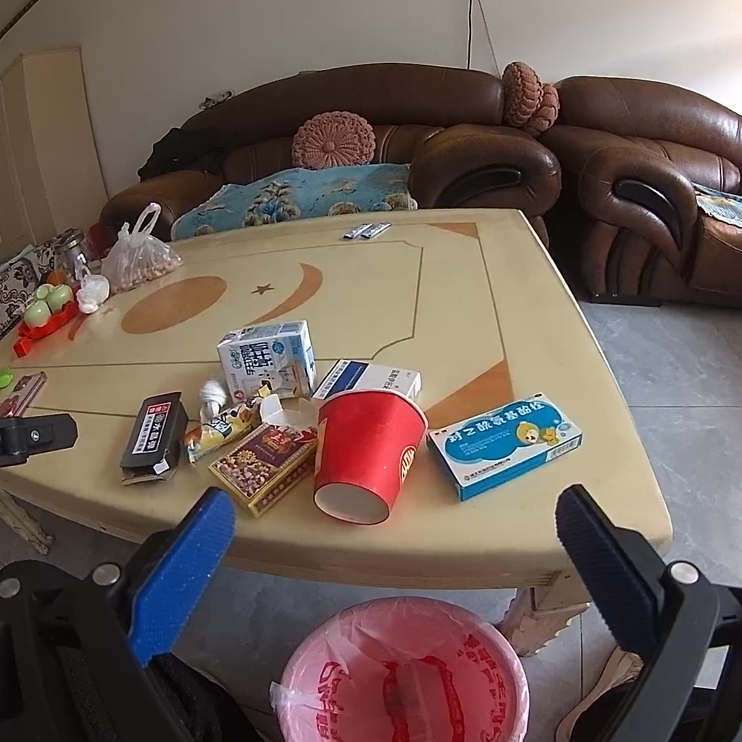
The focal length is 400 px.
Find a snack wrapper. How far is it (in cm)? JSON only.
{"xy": [222, 427], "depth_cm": 33.5}
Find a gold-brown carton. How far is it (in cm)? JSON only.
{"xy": [263, 459], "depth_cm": 30.4}
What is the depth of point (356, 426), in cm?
27.8
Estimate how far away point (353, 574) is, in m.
0.282
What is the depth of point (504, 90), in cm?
143.9
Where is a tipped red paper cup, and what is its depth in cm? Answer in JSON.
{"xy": [367, 451], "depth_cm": 26.2}
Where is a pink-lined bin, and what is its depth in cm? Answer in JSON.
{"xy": [406, 687], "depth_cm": 50.8}
